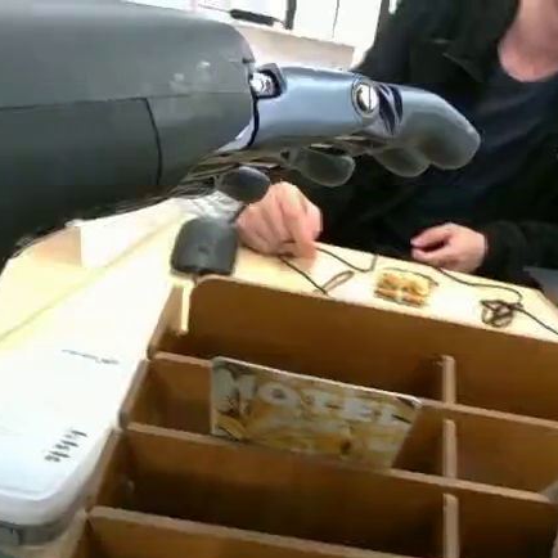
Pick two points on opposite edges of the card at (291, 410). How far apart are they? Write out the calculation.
Physical size ~ 5.7 cm
Endpoints: (210, 394), (407, 435)
Size in pixels = sqrt((407 - 210)**2 + (435 - 394)**2) = 201 px
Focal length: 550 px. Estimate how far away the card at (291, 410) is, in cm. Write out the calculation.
Distance from the camera = focal length * physical size / size in pixels = 550 * 5.7 / 201 = 15.6 cm
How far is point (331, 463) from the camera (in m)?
0.165
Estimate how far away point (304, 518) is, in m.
0.175
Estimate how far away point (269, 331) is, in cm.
20.3
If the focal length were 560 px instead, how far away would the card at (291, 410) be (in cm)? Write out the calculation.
Distance from the camera = focal length * physical size / size in pixels = 560 * 5.7 / 201 = 15.9 cm
